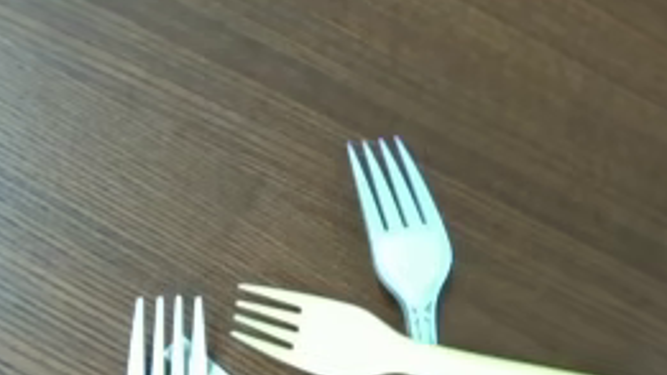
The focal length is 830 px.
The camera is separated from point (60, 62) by 11.2 inches.
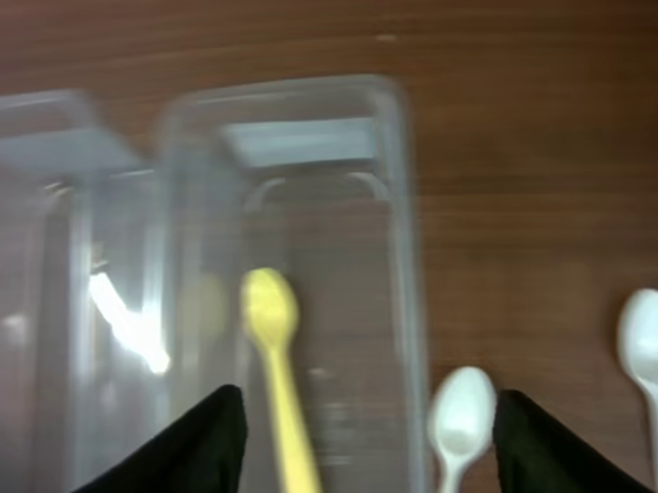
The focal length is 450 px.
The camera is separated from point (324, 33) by 13.9 inches.
